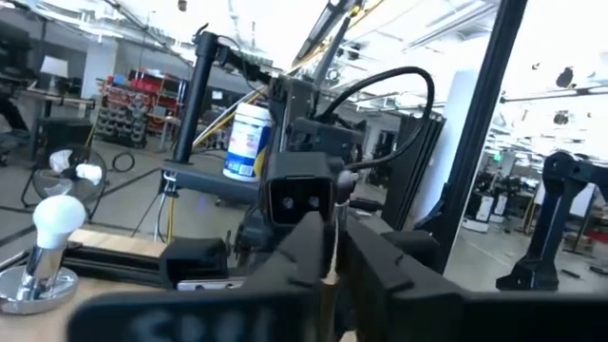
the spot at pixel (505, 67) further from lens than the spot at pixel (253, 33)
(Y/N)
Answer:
N.
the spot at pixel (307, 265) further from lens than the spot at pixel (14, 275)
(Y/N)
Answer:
N.
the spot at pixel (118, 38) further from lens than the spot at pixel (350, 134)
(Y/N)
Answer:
Y.
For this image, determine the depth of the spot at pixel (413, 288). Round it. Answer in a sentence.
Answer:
From where the picture was taken, the spot at pixel (413, 288) is about 6 cm away.
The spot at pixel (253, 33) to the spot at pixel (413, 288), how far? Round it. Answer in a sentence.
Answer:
The vector from the spot at pixel (253, 33) to the spot at pixel (413, 288) has a length of 501 cm.
